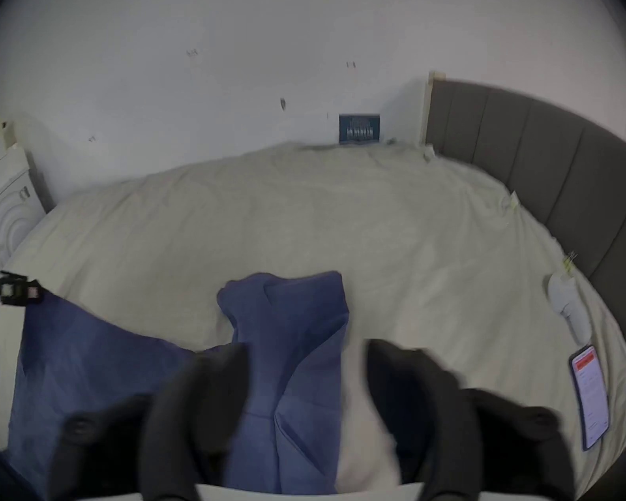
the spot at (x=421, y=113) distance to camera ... 78.8 cm.
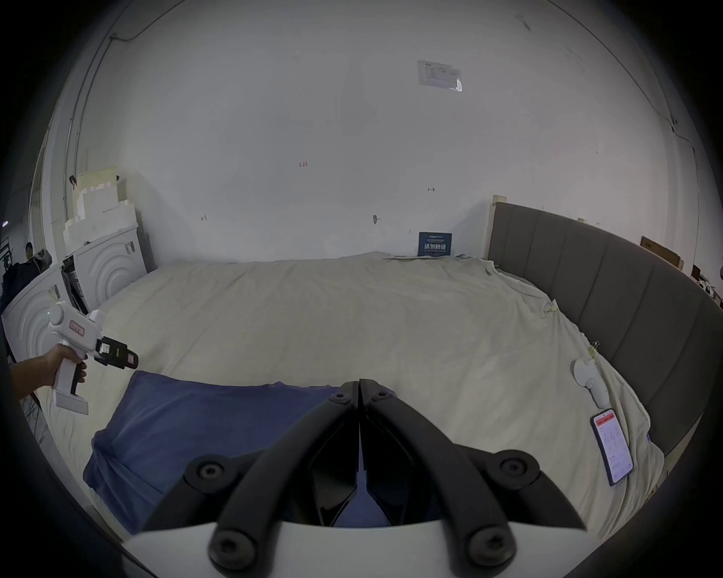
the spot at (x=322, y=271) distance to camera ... 83.6 cm.
